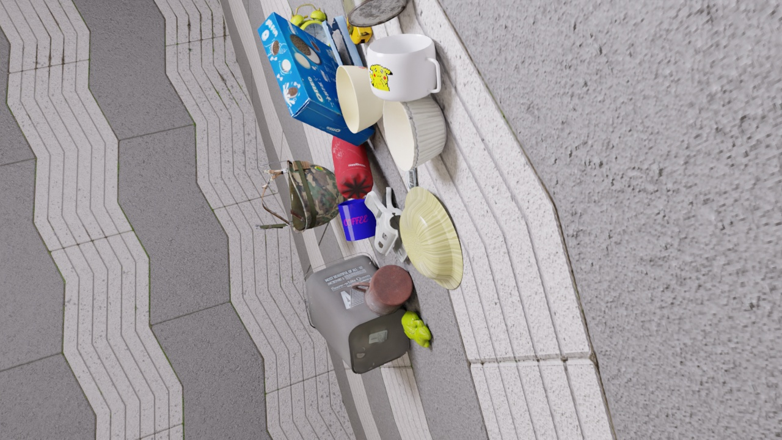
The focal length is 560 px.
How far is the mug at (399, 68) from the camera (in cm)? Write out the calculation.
Edges: (367, 67), (440, 67)
Real size ≈ 10.0 cm
Size in pixels = 440 - 367 = 73 px
Depth = focal length * real size / size in pixels = 560 * 10.0 / 73 = 76.7 cm
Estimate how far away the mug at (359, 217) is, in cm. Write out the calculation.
Edges: (352, 199), (363, 239)
Real size ≈ 9.7 cm
Size in pixels = sqrt((363 - 352)^2 + (239 - 199)^2) = 41 px
Depth = focal length * real size / size in pixels = 560 * 9.7 / 41 = 132.5 cm
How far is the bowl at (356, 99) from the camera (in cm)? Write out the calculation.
Edges: (340, 65), (371, 126)
Real size ≈ 12.0 cm
Size in pixels = sqrt((371 - 340)^2 + (126 - 65)^2) = 68 px
Depth = focal length * real size / size in pixels = 560 * 12.0 / 68 = 98.8 cm
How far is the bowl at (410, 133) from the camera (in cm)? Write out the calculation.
Edges: (410, 101), (410, 170)
Real size ≈ 10.2 cm
Size in pixels = 170 - 101 = 69 px
Depth = focal length * real size / size in pixels = 560 * 10.2 / 69 = 82.8 cm
